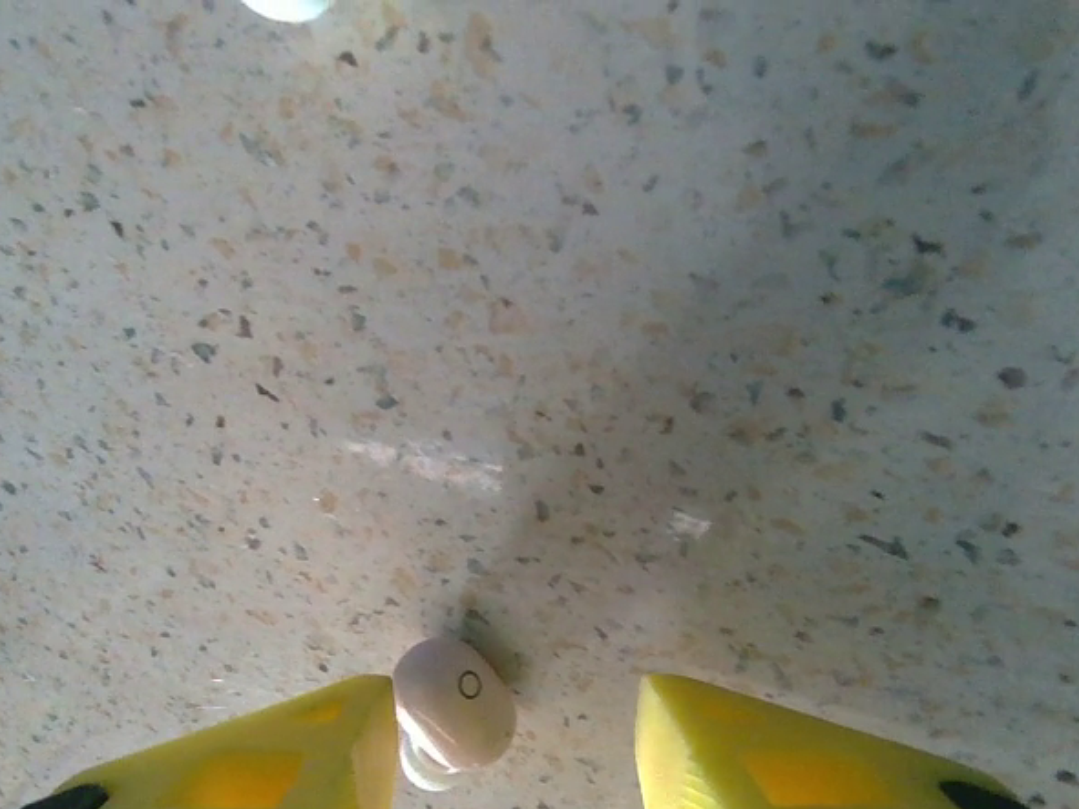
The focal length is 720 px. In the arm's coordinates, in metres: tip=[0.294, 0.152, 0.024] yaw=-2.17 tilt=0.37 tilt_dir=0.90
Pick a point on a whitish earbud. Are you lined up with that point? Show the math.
Whitish earbud: pixel (455, 707)
Going straight down, the gripper lands at: (553, 634)
Gap right in the picture ~ -0.010 m
Gap up in the picture ~ -0.006 m
Picture right, in the arm's axes = (cos(yaw), sin(yaw)) = (cos(-2.17), sin(-2.17)) = (-0.564, -0.826)
Picture up, in the arm's axes = (-sin(yaw), cos(yaw)) = (0.826, -0.564)
Move = gap right * picture right + gap up * picture up = -0.010 * (-0.564, -0.826) + (-0.006) * (0.826, -0.564) = (0.001, 0.012) m
Goal = tip + move = (0.294, 0.152) + (0.001, 0.012) = (0.295, 0.164) m
Length of the move = sqrt(0.001**2 + 0.012**2) = 0.012 m
Lined up (within 0.02 m)? 0.012 < 0.02, so yes
